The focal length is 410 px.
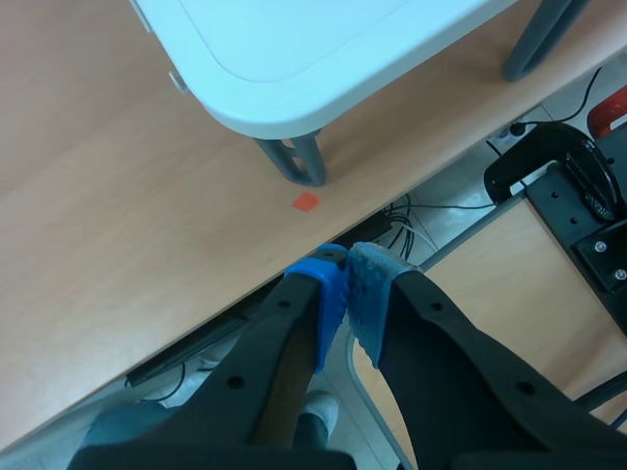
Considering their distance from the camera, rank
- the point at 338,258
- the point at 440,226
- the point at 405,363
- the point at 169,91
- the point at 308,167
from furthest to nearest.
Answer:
1. the point at 440,226
2. the point at 169,91
3. the point at 308,167
4. the point at 338,258
5. the point at 405,363

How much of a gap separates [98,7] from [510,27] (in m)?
0.484

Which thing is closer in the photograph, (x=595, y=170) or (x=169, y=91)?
(x=595, y=170)

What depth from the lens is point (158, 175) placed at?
18.60 inches

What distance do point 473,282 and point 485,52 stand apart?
0.801 feet

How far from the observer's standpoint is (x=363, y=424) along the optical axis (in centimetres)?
108.6

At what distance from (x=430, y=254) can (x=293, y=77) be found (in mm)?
887

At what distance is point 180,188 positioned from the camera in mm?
467

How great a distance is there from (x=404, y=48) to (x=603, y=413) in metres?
0.374

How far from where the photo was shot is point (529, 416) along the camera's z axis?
61mm

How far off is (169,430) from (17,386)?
54.3cm

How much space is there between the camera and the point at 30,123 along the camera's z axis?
19.70 inches

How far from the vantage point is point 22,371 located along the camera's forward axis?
0.467 m

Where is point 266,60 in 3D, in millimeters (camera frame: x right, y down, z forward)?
(-25, -94, 222)

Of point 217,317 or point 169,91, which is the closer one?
point 169,91

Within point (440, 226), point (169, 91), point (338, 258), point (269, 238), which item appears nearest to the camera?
point (338, 258)

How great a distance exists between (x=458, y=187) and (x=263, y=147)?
2.711 ft

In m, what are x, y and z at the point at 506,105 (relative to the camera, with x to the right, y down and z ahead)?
(0.201, -0.135, 0.427)

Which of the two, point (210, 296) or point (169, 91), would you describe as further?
point (169, 91)

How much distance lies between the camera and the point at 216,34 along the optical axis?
0.737 feet

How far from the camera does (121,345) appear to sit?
45.5 centimetres

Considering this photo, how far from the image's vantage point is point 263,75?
8.73 inches

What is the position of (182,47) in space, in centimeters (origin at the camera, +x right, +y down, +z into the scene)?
(-7.2, -10.3, 22.5)
